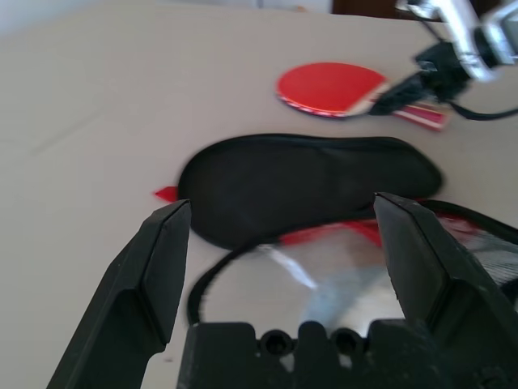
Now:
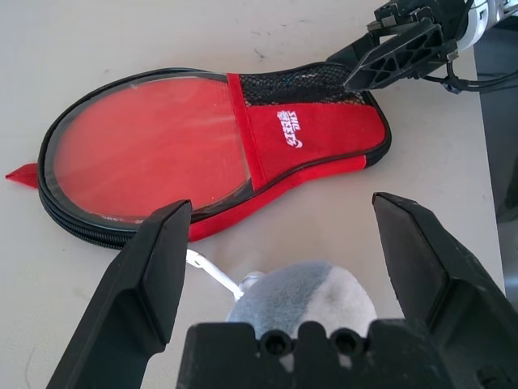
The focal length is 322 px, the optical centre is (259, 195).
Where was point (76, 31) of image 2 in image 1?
[199, 98]
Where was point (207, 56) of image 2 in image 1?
[299, 120]
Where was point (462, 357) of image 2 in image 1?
on the gripper
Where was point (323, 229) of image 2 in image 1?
hidden
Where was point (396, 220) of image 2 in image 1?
on the gripper
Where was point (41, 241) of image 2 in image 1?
hidden
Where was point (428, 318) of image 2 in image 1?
on the gripper
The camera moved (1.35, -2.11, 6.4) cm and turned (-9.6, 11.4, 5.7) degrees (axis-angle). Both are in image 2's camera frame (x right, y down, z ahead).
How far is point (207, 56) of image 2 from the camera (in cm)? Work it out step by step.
Match in image 1: (299, 120)
Lens distortion: small
Without the rotation = (299, 120) rotated by (9.6, -11.4, -5.7) degrees = (224, 60)
Parallax in x = 224 - 207 = 17 px
Pixels from centre = 224 - 259 = -35 px
Depth = (focal length * move right - pixels from centre * move ahead) / parallax = (322 * 1.35 - (-35) * 6.4) / 17 = (434.7 - (-224)) / 17 = 658.7 / 17 = 38.7 cm
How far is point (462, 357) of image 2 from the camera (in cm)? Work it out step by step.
Match in image 1: it moves with the camera, so can't triangulate
Estimated depth: about 7.5 cm
